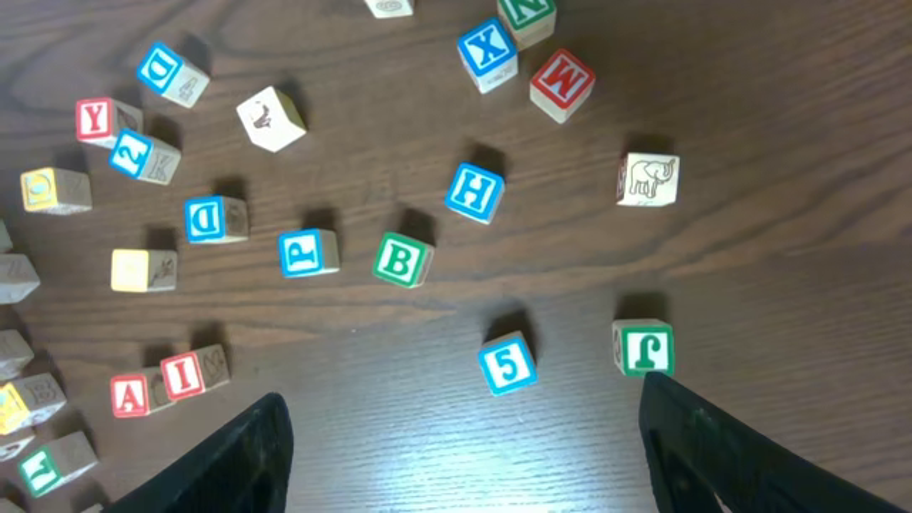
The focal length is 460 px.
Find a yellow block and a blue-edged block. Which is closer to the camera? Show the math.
Yellow block: pixel (128, 258), depth ≈ 33.5 cm
Blue-edged block: pixel (476, 190), depth ≈ 29.8 cm
Depths: 29.8 < 33.5
Answer: blue-edged block
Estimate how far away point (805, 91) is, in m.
0.298
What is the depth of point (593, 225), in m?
0.316
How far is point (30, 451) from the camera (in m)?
0.380
